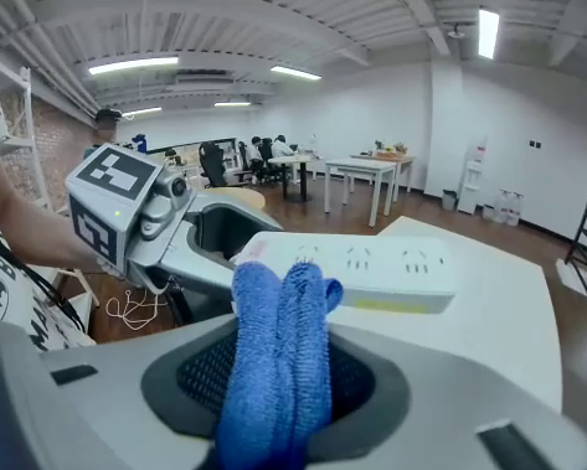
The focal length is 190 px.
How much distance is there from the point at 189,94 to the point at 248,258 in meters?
6.536

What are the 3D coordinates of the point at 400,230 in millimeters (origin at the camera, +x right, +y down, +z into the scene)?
(391, -15, 643)

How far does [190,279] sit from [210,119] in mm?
6544

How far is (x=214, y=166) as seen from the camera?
6.012ft

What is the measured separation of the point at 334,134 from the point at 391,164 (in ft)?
7.656

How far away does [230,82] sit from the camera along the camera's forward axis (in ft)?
11.497

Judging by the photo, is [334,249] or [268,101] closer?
[334,249]

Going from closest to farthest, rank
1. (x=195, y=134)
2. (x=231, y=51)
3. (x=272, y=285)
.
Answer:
(x=272, y=285) < (x=231, y=51) < (x=195, y=134)

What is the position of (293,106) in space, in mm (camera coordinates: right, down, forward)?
(53, -3544, 4479)

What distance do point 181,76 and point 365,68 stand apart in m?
3.798

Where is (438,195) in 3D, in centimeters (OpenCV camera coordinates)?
(254.8, -65.4, 281.0)

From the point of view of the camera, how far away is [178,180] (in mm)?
141

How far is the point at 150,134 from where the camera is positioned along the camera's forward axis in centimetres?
420.4

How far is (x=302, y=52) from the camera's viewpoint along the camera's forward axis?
270.1 centimetres

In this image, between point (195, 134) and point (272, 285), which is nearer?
point (272, 285)

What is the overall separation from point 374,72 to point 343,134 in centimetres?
147.0

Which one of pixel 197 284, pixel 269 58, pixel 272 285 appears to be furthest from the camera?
pixel 269 58

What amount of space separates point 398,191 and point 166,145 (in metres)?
6.360

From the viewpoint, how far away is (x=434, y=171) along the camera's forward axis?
271.2cm

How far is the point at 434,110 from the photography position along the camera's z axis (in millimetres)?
2281

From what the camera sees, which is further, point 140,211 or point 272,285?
point 140,211

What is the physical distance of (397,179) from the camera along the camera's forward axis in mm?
2829

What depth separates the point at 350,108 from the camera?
11.389 feet
